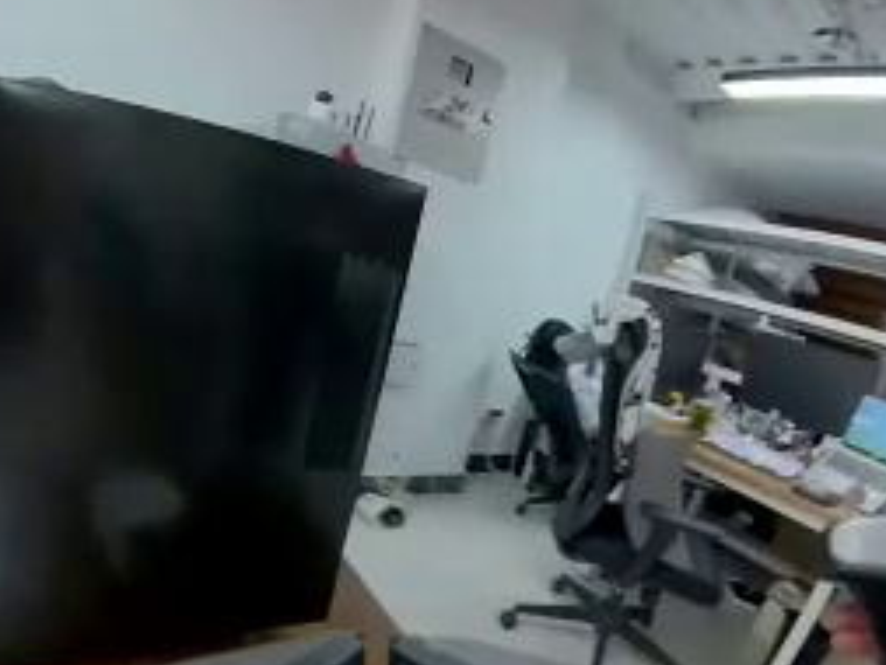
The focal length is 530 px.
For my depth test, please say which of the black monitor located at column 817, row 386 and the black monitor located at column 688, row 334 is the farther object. black monitor located at column 688, row 334
